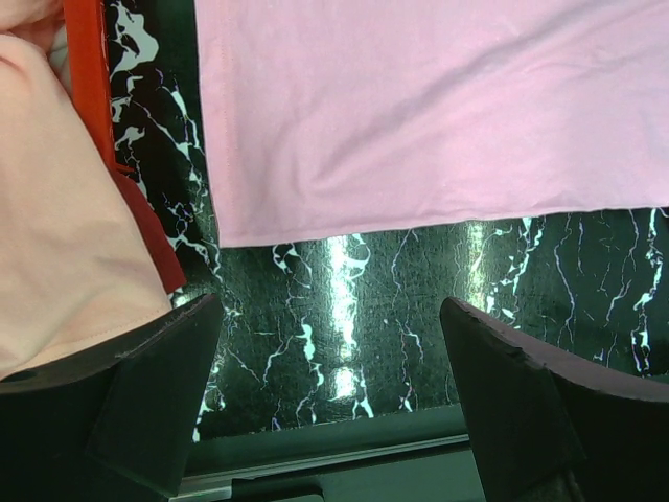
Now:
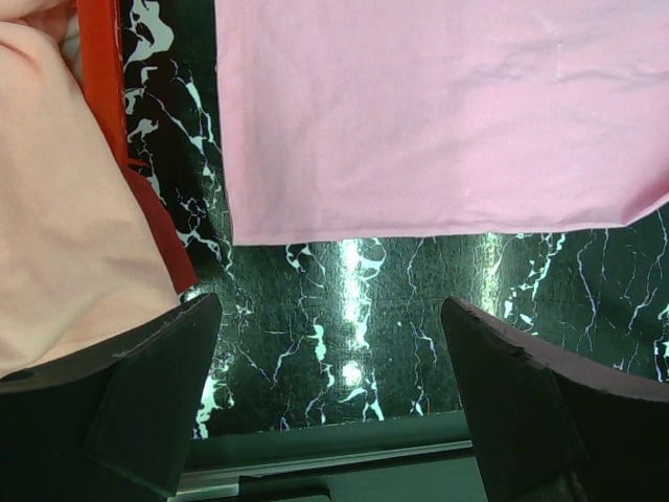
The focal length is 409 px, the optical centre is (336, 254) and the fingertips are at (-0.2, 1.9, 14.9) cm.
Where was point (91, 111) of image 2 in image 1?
[80, 117]
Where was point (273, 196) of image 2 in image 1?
[257, 198]
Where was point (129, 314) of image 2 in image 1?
[120, 313]
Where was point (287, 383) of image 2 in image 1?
[277, 383]
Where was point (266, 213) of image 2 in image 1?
[251, 215]
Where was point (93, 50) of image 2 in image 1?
[81, 60]
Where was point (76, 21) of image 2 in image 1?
[64, 32]
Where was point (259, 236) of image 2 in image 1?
[245, 238]
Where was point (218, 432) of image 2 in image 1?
[210, 435]
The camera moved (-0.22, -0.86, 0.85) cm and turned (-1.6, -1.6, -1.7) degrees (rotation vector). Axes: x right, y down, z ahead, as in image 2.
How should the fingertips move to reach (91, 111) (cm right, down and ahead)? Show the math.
Same point in image 1: (80, 117)
Lens distortion: small
With the camera's turn undone = (80, 117) rotated by (1.6, 1.6, 1.7) degrees = (97, 99)
Disparity in y = 99 - 111 = -12 px
Pixels from centre = 99 - 254 = -155 px
Depth = (focal length · move down - pixels from centre · move ahead) / disparity = (409 · (-0.86) - (-155) · 0.85) / (-12) = (-351.74 - (-131.75)) / (-12) = -219.99 / (-12) = 18.3 cm
Right of the camera ≈ -11.1 cm
Down from the camera ≈ -6.5 cm
From the fingertips = (right, down, depth) - fingertips = (-11.1, -6.5, 18.3) - (-0.2, 1.9, 14.9) = (-10.9, -8.4, 3.4) cm
Between the fingers? no
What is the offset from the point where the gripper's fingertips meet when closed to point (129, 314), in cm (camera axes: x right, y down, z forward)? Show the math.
Same point in image 1: (120, 313)
Lens distortion: small
With the camera's turn undone = (120, 313) rotated by (1.6, 1.6, 1.7) degrees = (134, 294)
Disparity in y = 294 - 314 = -20 px
Pixels from centre = 294 - 254 = 40 px
Depth = (focal length · move down - pixels from centre · move ahead) / disparity = (409 · (-0.86) - 40 · 0.85) / (-20) = (-351.74 - 34) / (-20) = -385.74 / (-20) = 19.3 cm
Right of the camera = (x - centre x) · depth / focal length = (129 - 336) · 19.3 / 409 = -9.8 cm
Down from the camera = (y - centre y) · depth / focal length = (314 - 254) · 19.3 / 409 = 2.8 cm
From the fingertips = (right, down, depth) - fingertips = (-9.8, 2.8, 19.3) - (-0.2, 1.9, 14.9) = (-9.6, 0.9, 4.4) cm
Between the fingers? no
